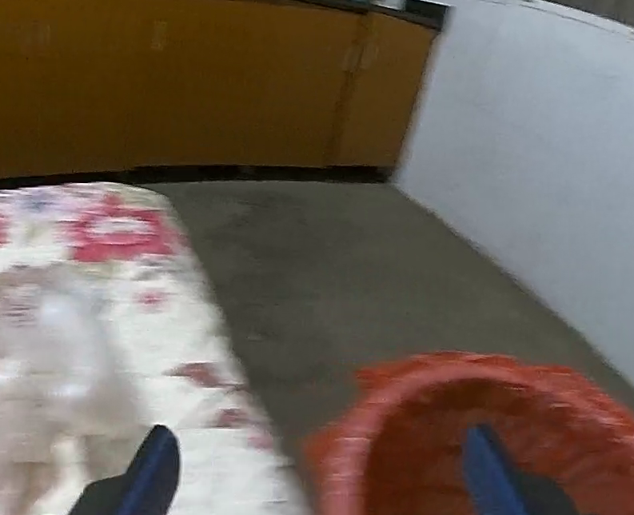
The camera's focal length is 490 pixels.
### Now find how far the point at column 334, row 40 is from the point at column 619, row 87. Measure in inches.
40.5in

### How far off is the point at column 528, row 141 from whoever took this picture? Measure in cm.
159.7cm

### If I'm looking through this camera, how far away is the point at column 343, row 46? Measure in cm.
177.1cm

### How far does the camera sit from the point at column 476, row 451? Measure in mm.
104mm

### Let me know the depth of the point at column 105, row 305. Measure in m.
0.319m

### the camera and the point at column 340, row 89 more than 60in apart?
yes

